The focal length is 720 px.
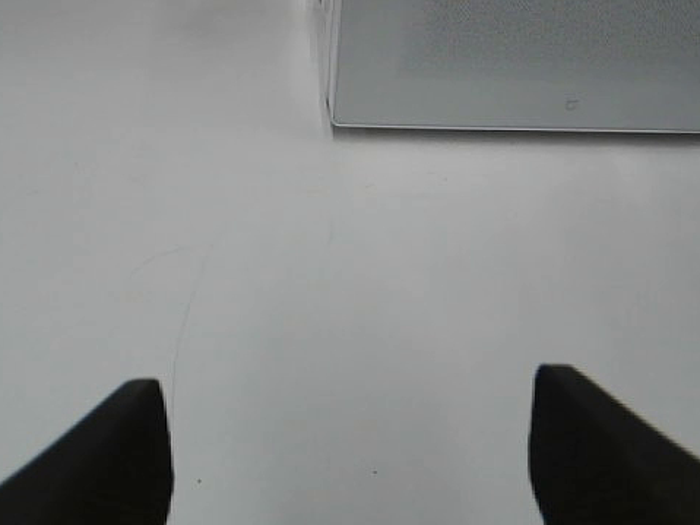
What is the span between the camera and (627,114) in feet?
1.844

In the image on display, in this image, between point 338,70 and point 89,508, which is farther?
point 338,70

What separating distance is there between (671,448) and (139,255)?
1.409 ft

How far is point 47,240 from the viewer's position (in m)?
0.484

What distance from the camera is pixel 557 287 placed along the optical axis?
478 mm

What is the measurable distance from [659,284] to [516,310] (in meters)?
0.103

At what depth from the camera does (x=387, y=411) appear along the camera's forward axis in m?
0.413

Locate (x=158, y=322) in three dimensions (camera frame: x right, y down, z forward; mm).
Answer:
(-118, 37, 444)

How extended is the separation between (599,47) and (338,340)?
282 millimetres

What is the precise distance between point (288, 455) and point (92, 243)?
203 millimetres

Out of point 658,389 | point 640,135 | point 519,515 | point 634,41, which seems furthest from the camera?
point 640,135

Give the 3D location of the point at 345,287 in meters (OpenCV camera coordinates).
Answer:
(-0.003, 0.016, 0.470)

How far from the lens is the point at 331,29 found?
0.530m

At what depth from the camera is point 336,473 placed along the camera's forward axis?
1.270 ft

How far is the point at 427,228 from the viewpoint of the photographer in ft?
1.666

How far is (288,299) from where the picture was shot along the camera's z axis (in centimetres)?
46.1

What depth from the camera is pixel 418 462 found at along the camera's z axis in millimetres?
394

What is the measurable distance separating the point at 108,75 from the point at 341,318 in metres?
0.312

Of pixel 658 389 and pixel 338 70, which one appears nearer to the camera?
pixel 658 389

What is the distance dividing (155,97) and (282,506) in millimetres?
360

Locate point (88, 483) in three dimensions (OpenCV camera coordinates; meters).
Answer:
(-0.032, 0.027, 0.088)

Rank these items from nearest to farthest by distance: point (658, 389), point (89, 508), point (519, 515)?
point (89, 508), point (519, 515), point (658, 389)

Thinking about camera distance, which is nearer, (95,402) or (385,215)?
(95,402)
